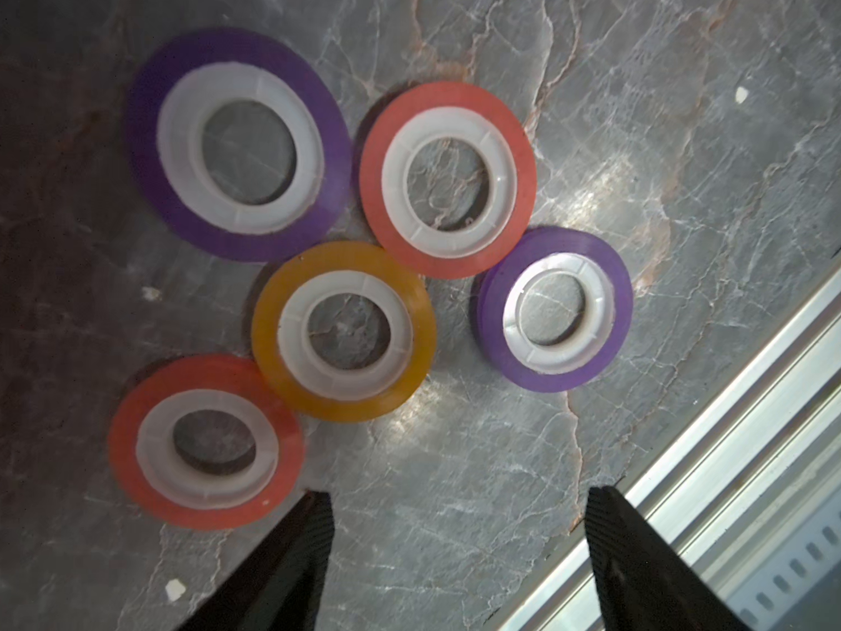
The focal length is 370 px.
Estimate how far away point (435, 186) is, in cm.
11.7
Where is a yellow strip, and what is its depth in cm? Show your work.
Position in the image: (333, 257)
Endpoints: (251, 331), (435, 331)
Apparent span = 435 − 251 = 184 px
Actual span ≈ 5.6 cm
Distance = focal length × actual span / apparent span = 370 × 5.6 / 184 = 11.3 cm
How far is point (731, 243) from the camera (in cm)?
14.0
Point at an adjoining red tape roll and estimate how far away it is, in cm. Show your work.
Position in the image: (436, 111)
Endpoints: (359, 180), (536, 180)
Apparent span = 536 − 359 = 177 px
Actual span ≈ 5.2 cm
Distance = focal length × actual span / apparent span = 370 × 5.2 / 177 = 10.9 cm
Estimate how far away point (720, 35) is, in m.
0.121
